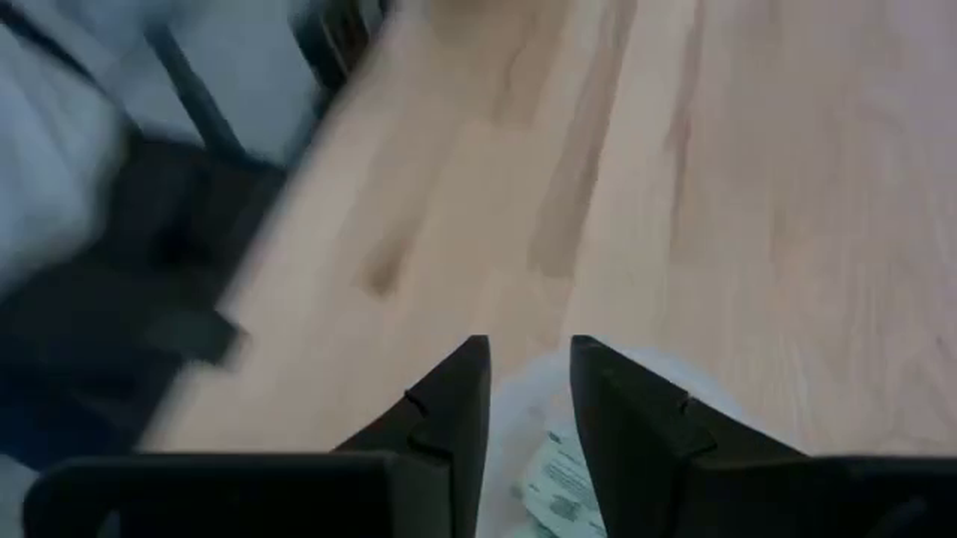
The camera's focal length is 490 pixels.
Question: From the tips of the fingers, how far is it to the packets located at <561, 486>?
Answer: Distance is 11.7 cm.

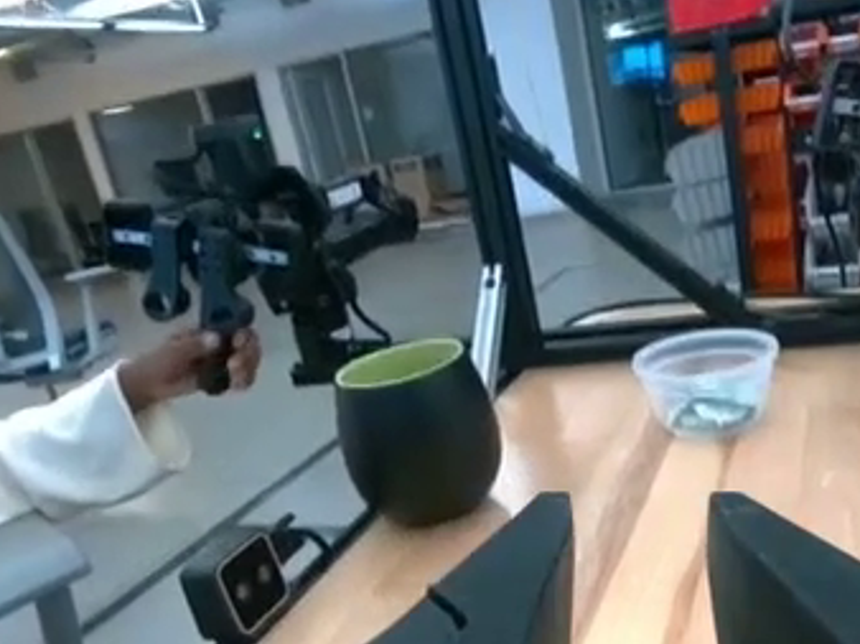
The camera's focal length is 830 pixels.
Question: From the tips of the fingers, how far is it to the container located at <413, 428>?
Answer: Distance is 39.4 cm.

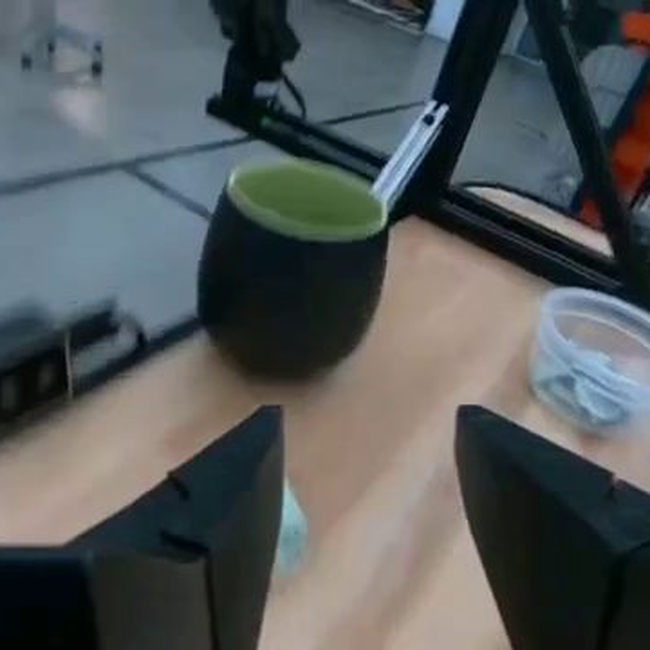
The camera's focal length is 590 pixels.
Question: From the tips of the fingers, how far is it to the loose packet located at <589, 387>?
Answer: Distance is 30.4 cm.

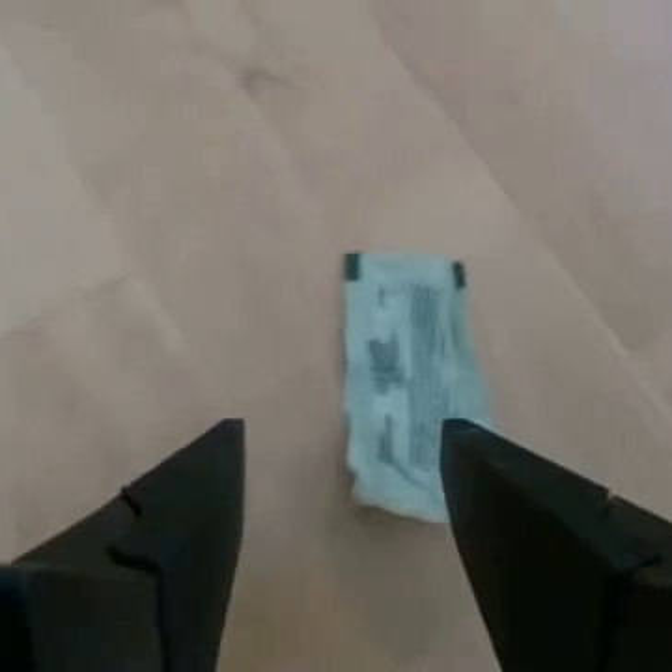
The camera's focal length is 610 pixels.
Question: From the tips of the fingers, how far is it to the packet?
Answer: Distance is 3.4 cm.

